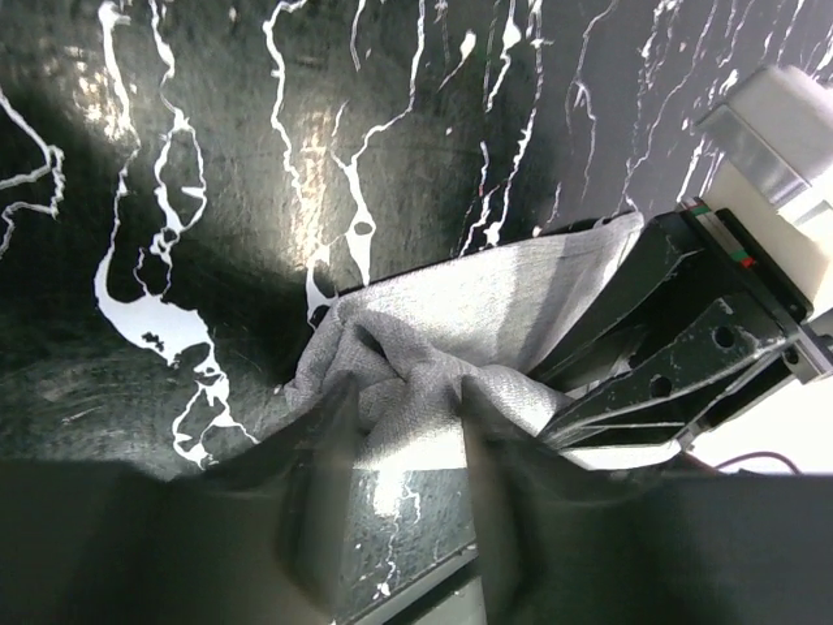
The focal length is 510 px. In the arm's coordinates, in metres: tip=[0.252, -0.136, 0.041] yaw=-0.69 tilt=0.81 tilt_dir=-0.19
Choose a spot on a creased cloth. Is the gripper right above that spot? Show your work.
Creased cloth: pixel (482, 315)
Spot straight below the gripper: (355, 345)
Gap right in the image ≈ 0.069 m
Gap up in the image ≈ -0.016 m (measured parallel to the ground, though from here the point appears above the landing spot)
Image right, in the arm's axes = (cos(yaw), sin(yaw)) = (cos(-0.69), sin(-0.69)) = (0.771, -0.637)
Image up, in the arm's axes = (-sin(yaw), cos(yaw)) = (0.637, 0.771)
Move = gap right * image right + gap up * image up = 0.069 * (0.771, -0.637) + (-0.016) * (0.637, 0.771) = (0.043, -0.056) m
Target = tip + move = (0.252, -0.136) + (0.043, -0.056) = (0.295, -0.192) m
Distance to move = sqrt(0.043^2 + (-0.056)^2) = 0.071 m
Lined up (within 0.02 m)? 0.071 >= 0.02, so no
